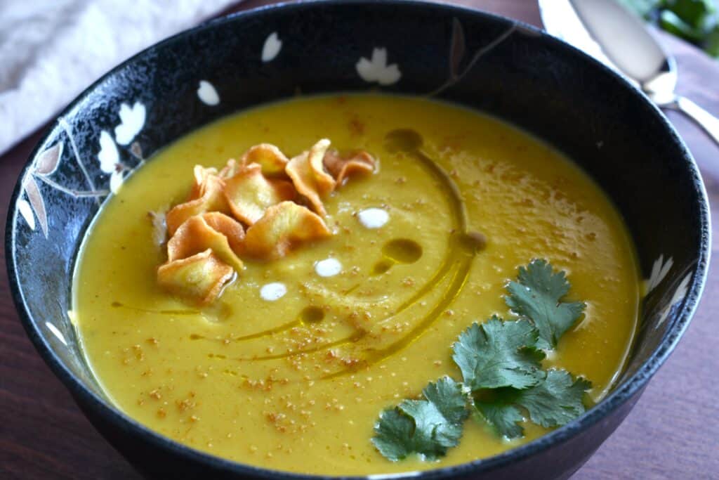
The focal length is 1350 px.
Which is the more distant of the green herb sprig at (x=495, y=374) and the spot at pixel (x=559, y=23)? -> spot at pixel (x=559, y=23)
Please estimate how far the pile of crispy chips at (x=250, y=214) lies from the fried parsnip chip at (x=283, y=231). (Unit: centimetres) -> 1.4
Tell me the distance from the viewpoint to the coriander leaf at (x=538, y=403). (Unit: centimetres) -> 31.1
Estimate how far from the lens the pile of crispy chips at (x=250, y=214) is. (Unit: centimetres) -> 36.1
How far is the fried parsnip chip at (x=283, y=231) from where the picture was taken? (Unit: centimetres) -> 35.2
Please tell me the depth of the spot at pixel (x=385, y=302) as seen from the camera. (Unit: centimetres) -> 34.1
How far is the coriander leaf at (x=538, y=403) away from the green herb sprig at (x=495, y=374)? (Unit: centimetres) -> 1.2
